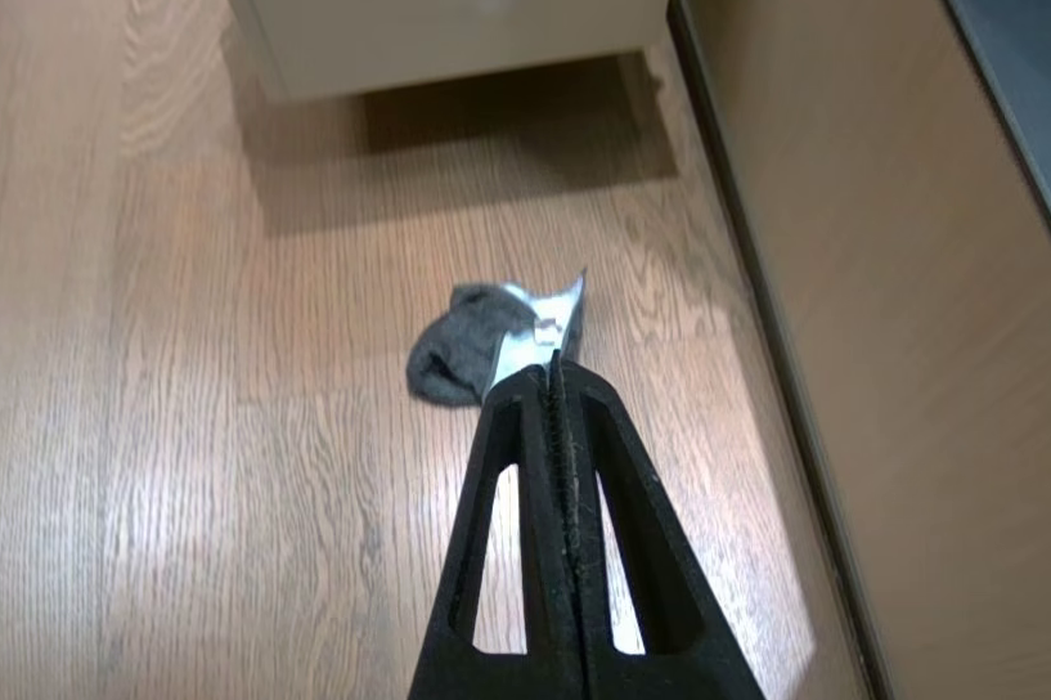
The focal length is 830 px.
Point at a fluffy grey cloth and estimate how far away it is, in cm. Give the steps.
Location: (454, 353)
Edges: (429, 401), (502, 290)
Size in the image = √((502 - 429)² + (401 - 290)²) = 133 px
Real size ≈ 12.0 cm
Depth = focal length × real size / size in the image = 830 × 12.0 / 133 = 74.9 cm
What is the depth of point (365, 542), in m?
0.711
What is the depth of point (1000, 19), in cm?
42.7
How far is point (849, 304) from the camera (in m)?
0.588
